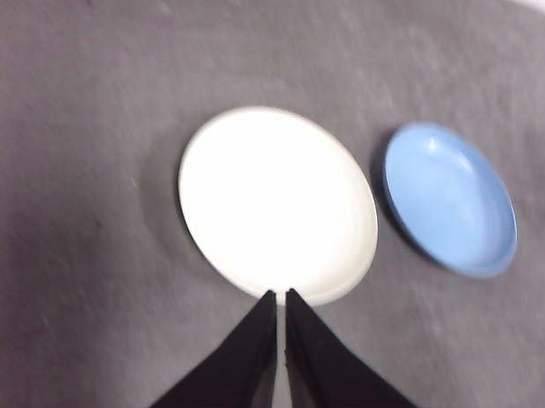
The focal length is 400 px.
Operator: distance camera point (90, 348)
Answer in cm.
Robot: 27.9
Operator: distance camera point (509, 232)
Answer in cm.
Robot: 49.4
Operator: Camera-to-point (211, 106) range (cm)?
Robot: 41.3
